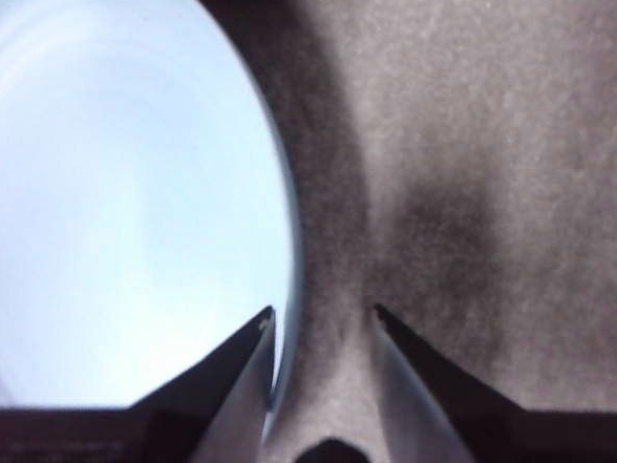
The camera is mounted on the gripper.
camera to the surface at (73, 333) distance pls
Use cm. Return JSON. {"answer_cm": 19.1}
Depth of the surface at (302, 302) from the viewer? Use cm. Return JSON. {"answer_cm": 15.3}
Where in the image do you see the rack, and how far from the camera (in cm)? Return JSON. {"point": null, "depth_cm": null}
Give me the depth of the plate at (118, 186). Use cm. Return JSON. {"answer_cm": 18.0}
